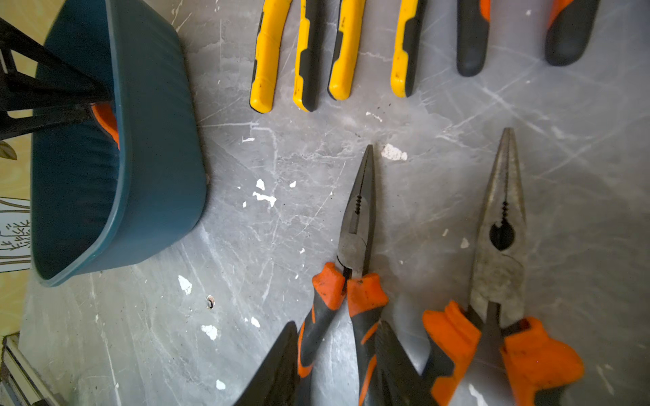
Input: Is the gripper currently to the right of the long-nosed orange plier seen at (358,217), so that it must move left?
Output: no
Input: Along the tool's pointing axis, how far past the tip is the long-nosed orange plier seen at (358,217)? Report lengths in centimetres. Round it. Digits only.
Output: 5
